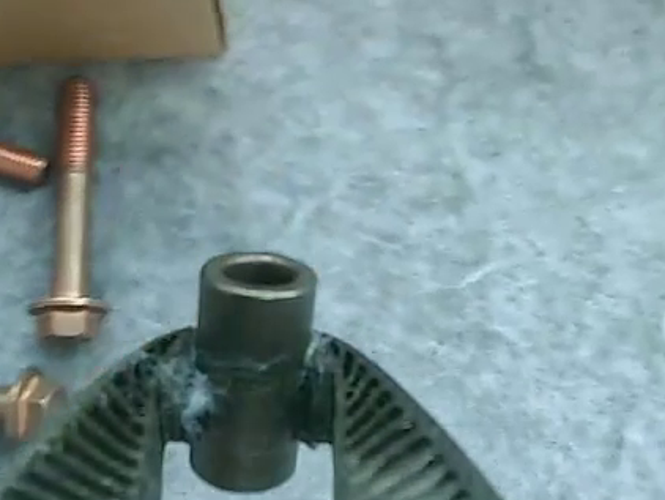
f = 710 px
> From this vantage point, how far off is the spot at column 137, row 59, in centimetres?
20.7 cm.
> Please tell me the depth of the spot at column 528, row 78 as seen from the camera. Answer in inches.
8.3 in.
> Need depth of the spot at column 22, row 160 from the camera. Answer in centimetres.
19.3 cm.
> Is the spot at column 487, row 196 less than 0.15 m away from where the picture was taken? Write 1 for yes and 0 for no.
0
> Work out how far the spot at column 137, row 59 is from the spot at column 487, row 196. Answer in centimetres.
11.0 cm.
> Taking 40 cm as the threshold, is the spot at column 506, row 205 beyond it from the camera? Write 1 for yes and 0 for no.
0
